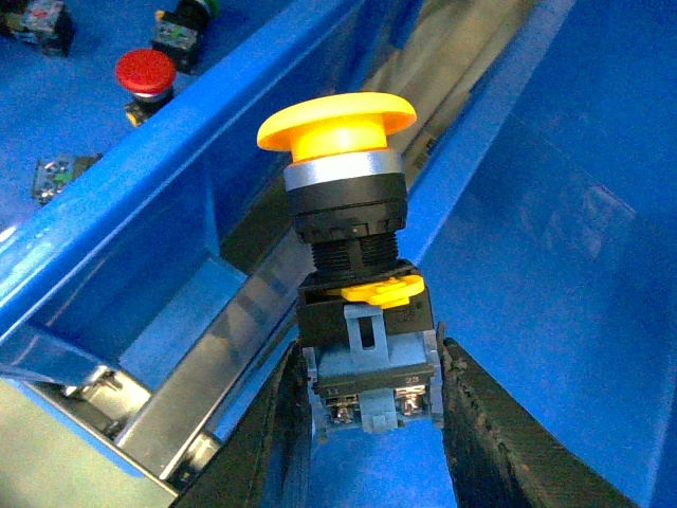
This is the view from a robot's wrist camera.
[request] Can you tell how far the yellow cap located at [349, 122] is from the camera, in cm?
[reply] 8.6
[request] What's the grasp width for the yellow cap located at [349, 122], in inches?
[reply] 0.4
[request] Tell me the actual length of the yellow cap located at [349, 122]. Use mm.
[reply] 34
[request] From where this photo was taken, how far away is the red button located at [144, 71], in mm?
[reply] 290
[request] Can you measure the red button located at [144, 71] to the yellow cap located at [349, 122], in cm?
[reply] 26.7
